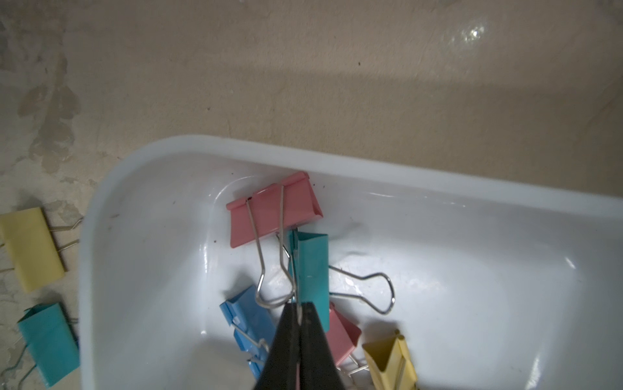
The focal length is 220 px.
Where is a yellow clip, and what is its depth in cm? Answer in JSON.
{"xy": [392, 371], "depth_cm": 12.8}
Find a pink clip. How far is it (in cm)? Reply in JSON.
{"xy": [301, 207], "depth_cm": 11.0}
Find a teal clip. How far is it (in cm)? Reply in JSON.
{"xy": [316, 271], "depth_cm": 11.2}
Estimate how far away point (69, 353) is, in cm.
15.9
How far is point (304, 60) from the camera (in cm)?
11.1
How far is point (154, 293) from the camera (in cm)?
10.8
